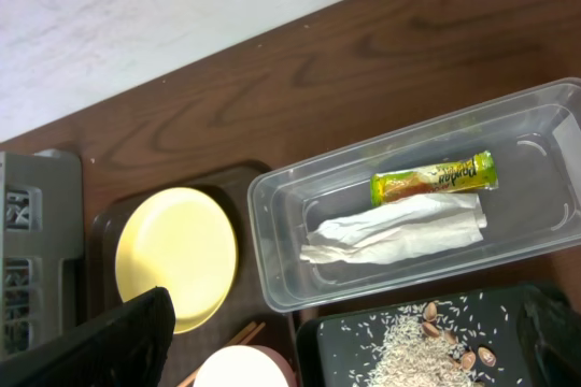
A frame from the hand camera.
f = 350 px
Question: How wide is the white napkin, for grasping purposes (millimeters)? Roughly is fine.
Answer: ~62 mm

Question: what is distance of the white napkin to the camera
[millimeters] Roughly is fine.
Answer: ~358 mm

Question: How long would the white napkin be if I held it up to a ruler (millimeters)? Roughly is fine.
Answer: ~196 mm

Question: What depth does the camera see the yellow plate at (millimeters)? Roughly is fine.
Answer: ~472 mm

